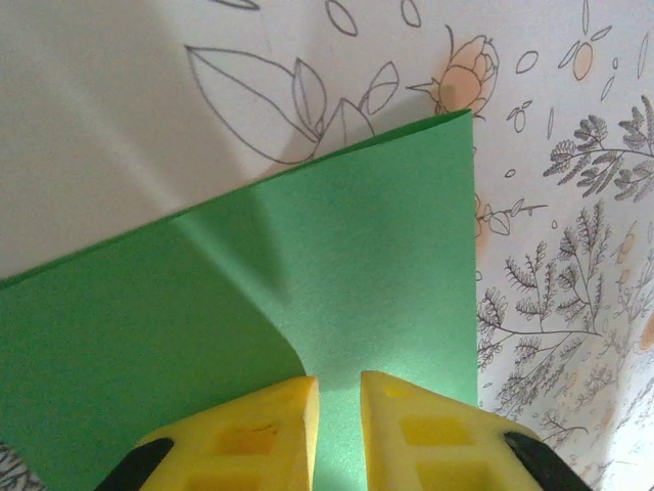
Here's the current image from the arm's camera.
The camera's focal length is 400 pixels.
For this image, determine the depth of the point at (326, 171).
74mm
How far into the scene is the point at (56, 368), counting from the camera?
60mm
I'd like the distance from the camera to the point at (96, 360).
63mm
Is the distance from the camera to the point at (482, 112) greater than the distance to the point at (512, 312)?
no
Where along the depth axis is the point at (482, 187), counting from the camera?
103mm
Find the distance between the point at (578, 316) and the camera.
168mm
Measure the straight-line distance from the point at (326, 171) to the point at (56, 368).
54mm
